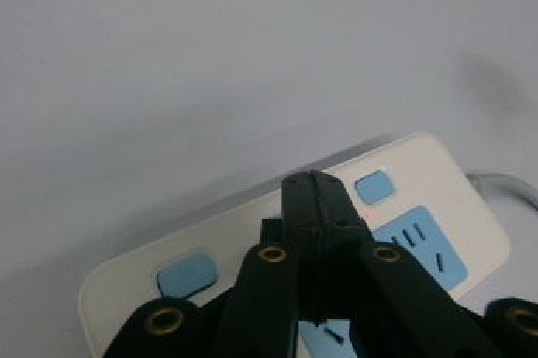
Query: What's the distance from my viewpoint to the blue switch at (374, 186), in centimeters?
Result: 14.5 centimeters from the camera.
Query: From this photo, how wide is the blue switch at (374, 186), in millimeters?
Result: 11 millimeters or so.
